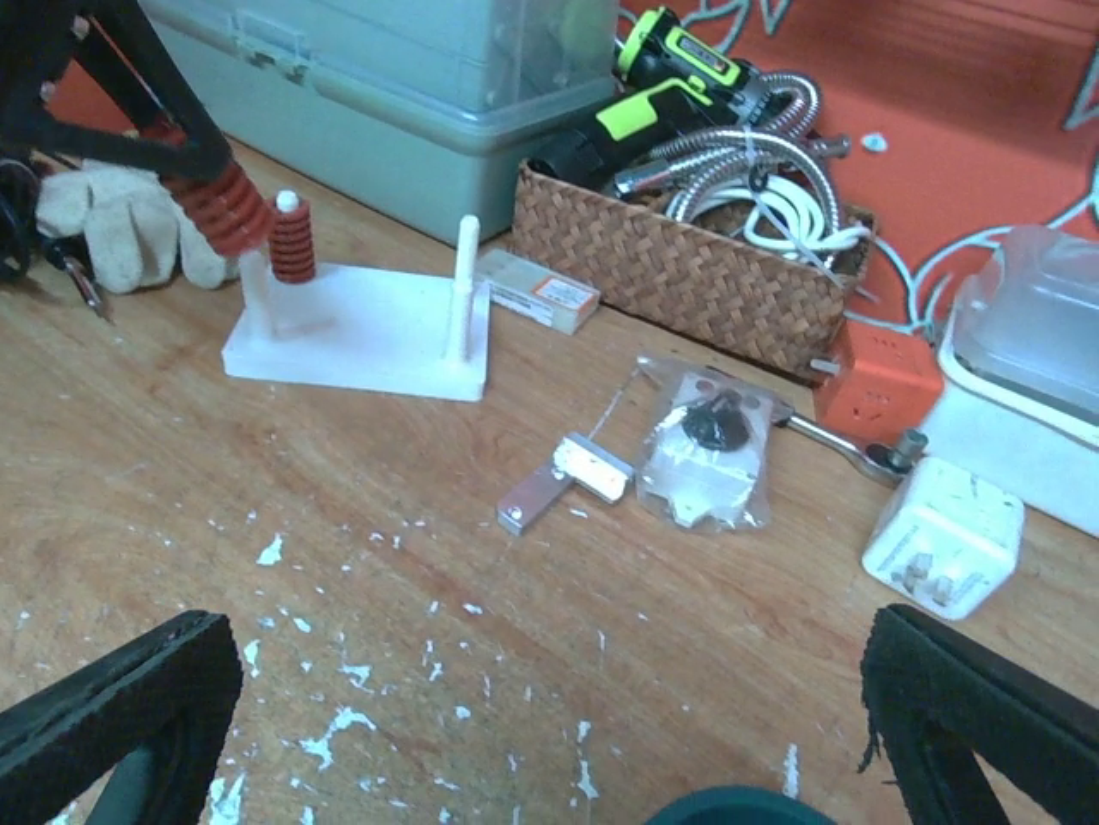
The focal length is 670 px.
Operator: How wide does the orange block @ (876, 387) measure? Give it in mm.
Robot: 63 millimetres
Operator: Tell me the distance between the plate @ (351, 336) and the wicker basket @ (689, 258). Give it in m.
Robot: 0.240 metres
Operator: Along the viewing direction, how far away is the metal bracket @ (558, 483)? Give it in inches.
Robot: 14.7 inches
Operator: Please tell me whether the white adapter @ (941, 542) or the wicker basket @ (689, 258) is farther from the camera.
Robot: the wicker basket
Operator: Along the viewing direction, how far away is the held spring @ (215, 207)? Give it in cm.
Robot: 25.3 centimetres
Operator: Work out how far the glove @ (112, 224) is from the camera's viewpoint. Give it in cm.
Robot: 44.5 centimetres
